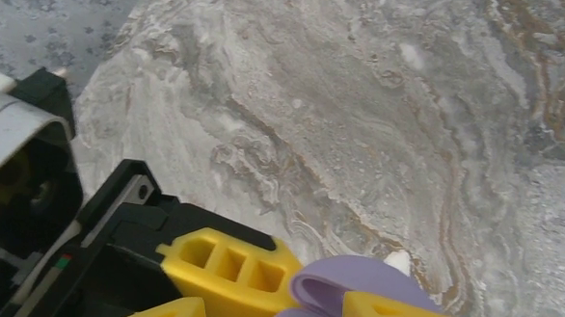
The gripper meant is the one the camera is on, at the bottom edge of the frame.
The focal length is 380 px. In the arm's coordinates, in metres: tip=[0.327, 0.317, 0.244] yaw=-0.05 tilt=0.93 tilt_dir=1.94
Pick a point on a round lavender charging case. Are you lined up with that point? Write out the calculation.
Round lavender charging case: pixel (318, 286)
Going straight down, the gripper lands at: (307, 311)
Error right in the image ≈ 0.005 m
Error up in the image ≈ 0.006 m
Image right, in the arm's axes = (cos(yaw), sin(yaw)) = (cos(-0.05), sin(-0.05)) = (0.999, -0.050)
Image up, in the arm's axes = (-sin(yaw), cos(yaw)) = (0.050, 0.999)
Move = error right * image right + error up * image up = 0.005 * (0.999, -0.050) + 0.006 * (0.050, 0.999) = (0.005, 0.006) m
Target = tip + move = (0.327, 0.317) + (0.005, 0.006) = (0.332, 0.323) m
Length of the move = sqrt(0.005^2 + 0.006^2) = 0.008 m
Lined up (within 0.02 m)? 0.008 < 0.02, so yes
